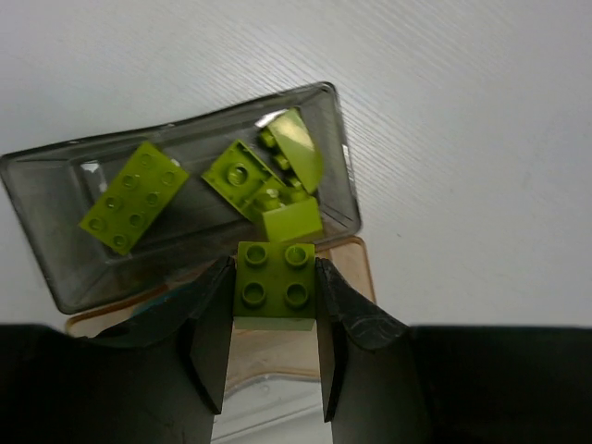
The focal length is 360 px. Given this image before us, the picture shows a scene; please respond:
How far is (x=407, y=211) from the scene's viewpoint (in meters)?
0.27

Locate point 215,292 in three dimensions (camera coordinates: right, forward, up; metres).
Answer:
(-0.021, 0.104, -0.019)

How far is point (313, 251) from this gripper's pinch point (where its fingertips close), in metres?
0.02

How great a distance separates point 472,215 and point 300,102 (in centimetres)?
17.3

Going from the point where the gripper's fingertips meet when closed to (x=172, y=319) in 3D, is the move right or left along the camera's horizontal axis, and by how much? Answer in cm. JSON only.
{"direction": "left", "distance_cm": 2.1}

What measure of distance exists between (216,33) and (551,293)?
1.102 ft

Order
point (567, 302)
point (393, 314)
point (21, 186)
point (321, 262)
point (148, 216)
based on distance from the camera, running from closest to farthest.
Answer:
point (321, 262), point (21, 186), point (148, 216), point (393, 314), point (567, 302)

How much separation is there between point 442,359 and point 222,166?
198mm

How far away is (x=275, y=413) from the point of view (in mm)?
285

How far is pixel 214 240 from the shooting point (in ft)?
0.78

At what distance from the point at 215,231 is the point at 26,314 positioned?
0.444 feet

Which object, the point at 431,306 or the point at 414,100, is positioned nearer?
the point at 414,100

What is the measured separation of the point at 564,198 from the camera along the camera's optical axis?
292mm

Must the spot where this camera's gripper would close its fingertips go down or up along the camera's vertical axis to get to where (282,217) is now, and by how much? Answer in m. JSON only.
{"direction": "up", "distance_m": 0.021}

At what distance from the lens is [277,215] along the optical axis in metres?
0.20

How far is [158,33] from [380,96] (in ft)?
0.48

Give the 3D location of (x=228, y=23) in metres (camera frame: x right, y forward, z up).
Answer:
(-0.037, 0.221, 0.124)

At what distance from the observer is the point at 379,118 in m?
0.25

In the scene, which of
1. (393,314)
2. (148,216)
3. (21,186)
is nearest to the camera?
(21,186)

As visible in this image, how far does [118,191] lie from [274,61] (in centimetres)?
12.4

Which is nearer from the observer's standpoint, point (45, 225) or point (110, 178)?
point (45, 225)

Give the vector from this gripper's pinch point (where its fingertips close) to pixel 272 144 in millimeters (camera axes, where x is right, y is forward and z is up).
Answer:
(-4, 62, 64)

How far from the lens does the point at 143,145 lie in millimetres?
203

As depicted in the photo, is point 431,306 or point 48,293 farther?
point 431,306

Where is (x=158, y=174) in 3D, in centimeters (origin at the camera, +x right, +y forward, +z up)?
(-7.5, 20.9, 3.0)

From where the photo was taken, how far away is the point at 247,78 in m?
0.23

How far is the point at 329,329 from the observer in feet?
0.29
